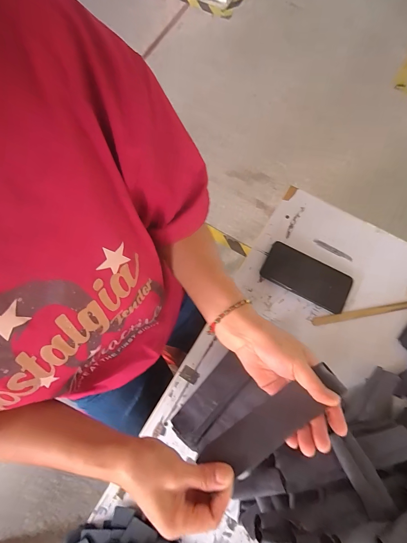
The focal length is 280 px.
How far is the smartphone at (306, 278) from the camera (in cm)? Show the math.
Opposite edges: (265, 257), (347, 297)
Real size across the view: about 17.3 cm
Size in the image = sqrt((347 - 265)^2 + (297 - 257)^2) = 91 px
Distance = focal length * real size / size in the image = 280 * 17.3 / 91 = 53.2 cm
